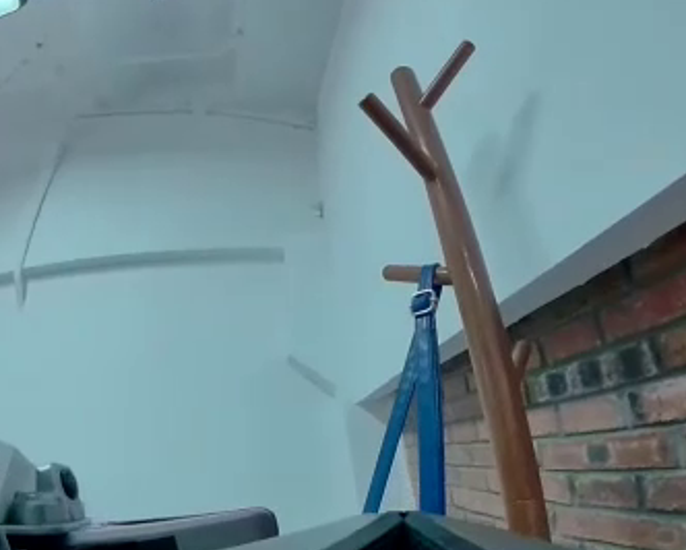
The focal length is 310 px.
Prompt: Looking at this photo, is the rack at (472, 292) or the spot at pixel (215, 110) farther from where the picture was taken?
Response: The spot at pixel (215, 110).

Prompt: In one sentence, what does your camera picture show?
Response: It shows an upward view of a wooden coat stand holding a blue buckled strap, beside a pale wall with red brick on its lower part.

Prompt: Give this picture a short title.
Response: Wooden coat stand with blue strap

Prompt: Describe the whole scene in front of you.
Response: A brown wooden coat stand with peg-like branches leans across the view, and a blue strap with a metal buckle hangs from one of its pegs. Behind it is a pale wall with a section of exposed brick below a ledge. Parts of some grey and dark objects show along the bottom edge.

